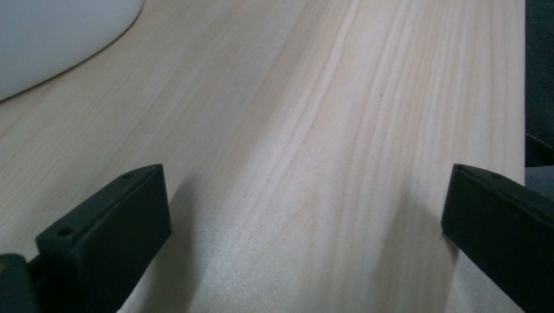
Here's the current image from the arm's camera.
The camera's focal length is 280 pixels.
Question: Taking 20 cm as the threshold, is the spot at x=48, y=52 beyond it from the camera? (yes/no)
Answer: No

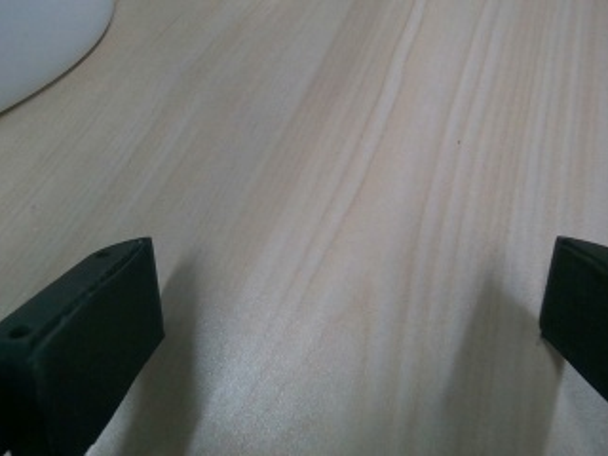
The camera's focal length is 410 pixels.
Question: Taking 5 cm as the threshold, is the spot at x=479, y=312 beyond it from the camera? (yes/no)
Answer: Yes

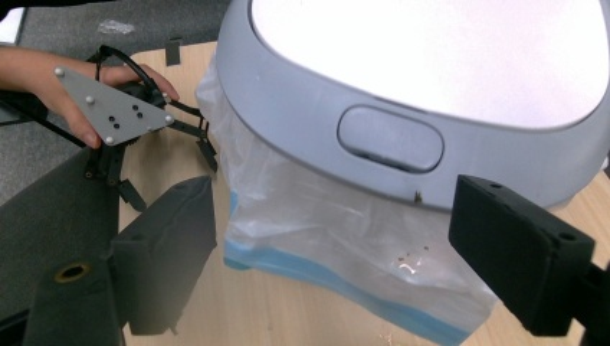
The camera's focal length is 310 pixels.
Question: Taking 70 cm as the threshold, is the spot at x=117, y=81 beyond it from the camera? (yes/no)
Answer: No

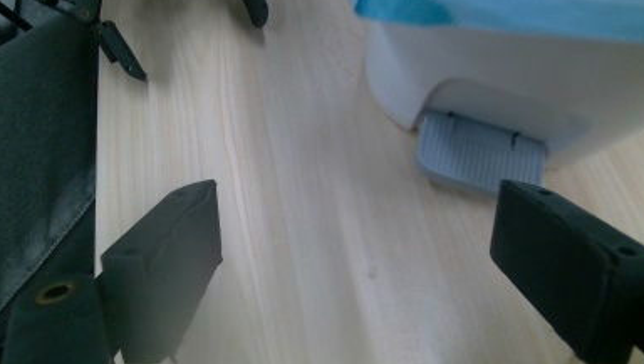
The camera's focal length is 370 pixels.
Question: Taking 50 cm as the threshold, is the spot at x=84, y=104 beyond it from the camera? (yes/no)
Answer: No

